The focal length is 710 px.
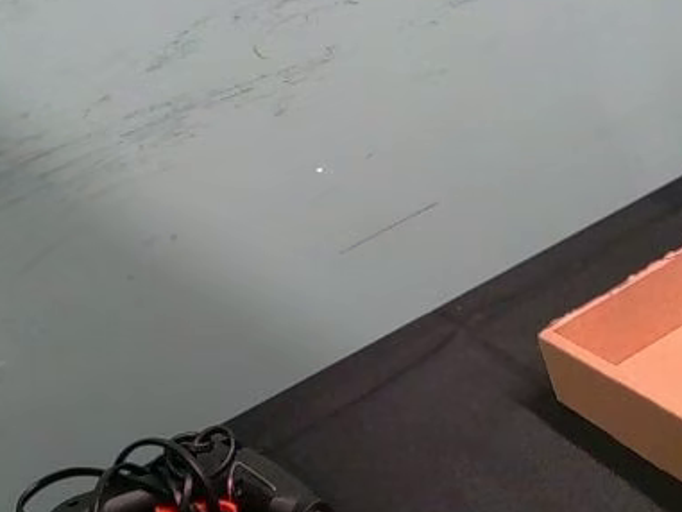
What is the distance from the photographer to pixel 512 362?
0.383 m

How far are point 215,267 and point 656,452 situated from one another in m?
0.477

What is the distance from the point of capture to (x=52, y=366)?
65.6 cm

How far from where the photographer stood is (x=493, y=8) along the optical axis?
2.336 feet

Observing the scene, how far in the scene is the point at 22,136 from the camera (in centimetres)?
59.5

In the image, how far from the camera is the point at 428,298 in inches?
30.80

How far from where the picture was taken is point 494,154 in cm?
75.9

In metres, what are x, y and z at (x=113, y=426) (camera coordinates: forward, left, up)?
(0.694, 0.229, -0.172)

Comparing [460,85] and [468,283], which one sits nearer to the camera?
[460,85]

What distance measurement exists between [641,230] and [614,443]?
196mm

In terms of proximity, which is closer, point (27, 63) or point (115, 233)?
point (27, 63)

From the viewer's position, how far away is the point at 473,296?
455mm

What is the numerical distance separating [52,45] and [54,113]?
5.6 centimetres

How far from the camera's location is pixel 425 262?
76.7cm

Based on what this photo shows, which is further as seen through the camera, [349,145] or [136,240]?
[349,145]

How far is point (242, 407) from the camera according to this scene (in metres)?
0.738

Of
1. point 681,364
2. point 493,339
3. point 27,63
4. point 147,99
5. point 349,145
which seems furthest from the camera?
point 349,145

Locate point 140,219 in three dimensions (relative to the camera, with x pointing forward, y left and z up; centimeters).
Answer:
(64.8, 18.6, 3.4)

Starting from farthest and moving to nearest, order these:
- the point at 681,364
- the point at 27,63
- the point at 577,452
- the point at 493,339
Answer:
the point at 27,63
the point at 493,339
the point at 681,364
the point at 577,452

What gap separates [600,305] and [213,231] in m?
0.419

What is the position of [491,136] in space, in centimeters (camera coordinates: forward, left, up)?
(75.2, -15.7, 12.5)

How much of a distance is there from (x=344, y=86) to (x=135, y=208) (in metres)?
0.229

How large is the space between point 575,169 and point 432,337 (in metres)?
0.446
